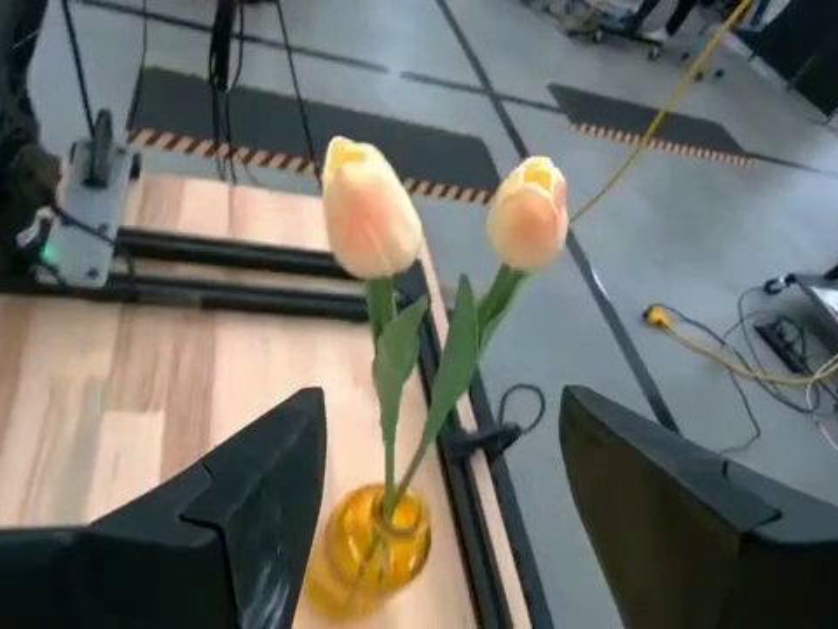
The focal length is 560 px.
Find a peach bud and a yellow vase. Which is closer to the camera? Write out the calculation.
Peach bud: at (374, 228), depth ≈ 18.0 cm
Yellow vase: at (370, 551), depth ≈ 32.8 cm
Compare the depths: 18.0 < 32.8
Answer: peach bud
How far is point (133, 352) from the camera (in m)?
0.46
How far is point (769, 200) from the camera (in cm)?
328.8
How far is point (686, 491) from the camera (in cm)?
6.6
